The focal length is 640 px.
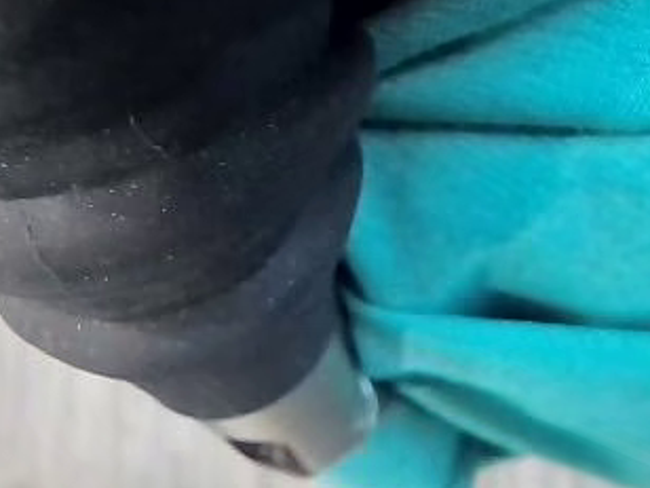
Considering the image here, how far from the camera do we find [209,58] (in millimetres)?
65

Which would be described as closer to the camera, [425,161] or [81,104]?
[81,104]

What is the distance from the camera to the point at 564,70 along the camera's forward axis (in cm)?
7.9

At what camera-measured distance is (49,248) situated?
7.0cm

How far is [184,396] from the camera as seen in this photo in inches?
3.47

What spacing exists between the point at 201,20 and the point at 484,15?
3.5 cm

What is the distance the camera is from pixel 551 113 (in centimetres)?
8.2

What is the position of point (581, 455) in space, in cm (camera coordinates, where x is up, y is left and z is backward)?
(-4.2, -5.0, -12.0)

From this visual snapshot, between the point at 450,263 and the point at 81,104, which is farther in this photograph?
the point at 450,263

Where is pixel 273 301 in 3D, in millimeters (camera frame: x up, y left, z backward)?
(-7, 6, -77)

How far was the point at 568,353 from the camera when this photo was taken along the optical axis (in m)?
0.098

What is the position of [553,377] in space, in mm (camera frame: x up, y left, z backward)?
(-22, -37, -100)

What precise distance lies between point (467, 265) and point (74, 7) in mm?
63

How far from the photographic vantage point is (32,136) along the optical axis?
6.5 cm

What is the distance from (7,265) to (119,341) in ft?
0.047

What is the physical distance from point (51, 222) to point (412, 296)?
0.179 feet

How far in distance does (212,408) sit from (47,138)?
44 millimetres

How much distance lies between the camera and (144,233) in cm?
6.9

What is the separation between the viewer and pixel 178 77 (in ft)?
0.211

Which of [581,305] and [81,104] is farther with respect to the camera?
[581,305]
